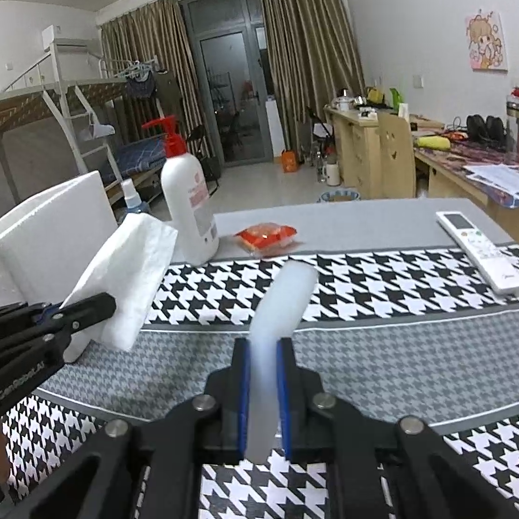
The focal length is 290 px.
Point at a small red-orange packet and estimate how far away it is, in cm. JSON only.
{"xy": [263, 239], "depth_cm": 36.6}
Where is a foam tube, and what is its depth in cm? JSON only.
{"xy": [278, 313], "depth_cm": 13.4}
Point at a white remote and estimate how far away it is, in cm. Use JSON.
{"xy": [484, 254], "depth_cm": 26.9}
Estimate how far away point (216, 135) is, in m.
3.619
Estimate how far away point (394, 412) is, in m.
0.175
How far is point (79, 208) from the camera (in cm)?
27.5
